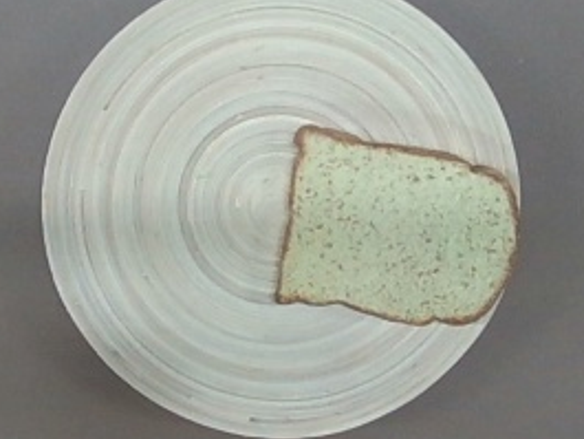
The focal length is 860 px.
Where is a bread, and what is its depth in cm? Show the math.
Location: (399, 232)
Opposite edges: (290, 213), (516, 250)
Span in pixels = √((516 − 290)² + (250 − 213)²) = 229 px
True span ≈ 14.0 cm
Depth = focal length × true span ÷ span in pixels = 860 × 14.0 ÷ 229 = 52.6 cm
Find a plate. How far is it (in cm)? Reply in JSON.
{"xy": [164, 201], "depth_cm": 56.1}
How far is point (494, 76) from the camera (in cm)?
54.9
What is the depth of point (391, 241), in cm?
53.4
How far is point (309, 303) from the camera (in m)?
0.558
